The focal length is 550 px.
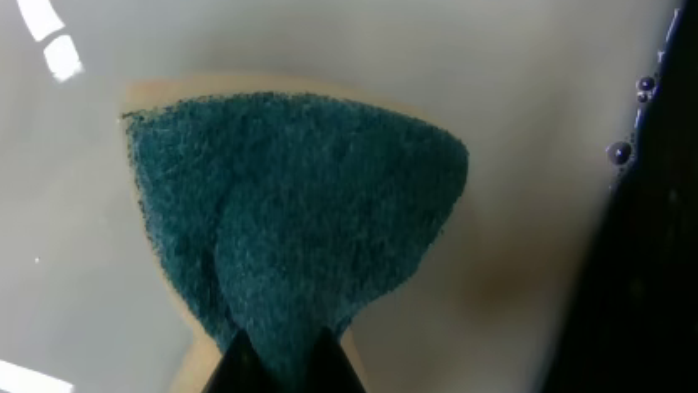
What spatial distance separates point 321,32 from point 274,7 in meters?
0.011

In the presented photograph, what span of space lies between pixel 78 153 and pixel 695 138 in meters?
0.130

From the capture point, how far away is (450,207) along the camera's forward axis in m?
0.115

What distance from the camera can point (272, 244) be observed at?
97 mm

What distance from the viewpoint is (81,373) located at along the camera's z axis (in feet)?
0.398

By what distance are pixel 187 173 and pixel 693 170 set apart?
0.102m

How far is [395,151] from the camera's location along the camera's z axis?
0.342 ft

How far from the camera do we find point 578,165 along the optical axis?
133 millimetres

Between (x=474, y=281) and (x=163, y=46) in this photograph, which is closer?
(x=163, y=46)

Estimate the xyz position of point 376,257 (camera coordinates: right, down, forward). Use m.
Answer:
(0.005, 0.011, 0.105)

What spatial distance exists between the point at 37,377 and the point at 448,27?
122mm

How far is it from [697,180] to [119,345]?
5.04 inches

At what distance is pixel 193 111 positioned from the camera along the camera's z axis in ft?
0.316

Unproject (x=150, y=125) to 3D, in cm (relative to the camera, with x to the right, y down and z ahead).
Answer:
(-3.6, -1.3, 9.6)

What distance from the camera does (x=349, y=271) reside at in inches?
4.00

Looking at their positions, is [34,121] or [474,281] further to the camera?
[474,281]

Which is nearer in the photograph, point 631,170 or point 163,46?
point 163,46

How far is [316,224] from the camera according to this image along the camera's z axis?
0.325 feet

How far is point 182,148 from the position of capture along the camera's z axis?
0.095 m

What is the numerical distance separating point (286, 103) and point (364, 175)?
0.065 ft

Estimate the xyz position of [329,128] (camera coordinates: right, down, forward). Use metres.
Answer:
(-0.004, -0.012, 0.099)
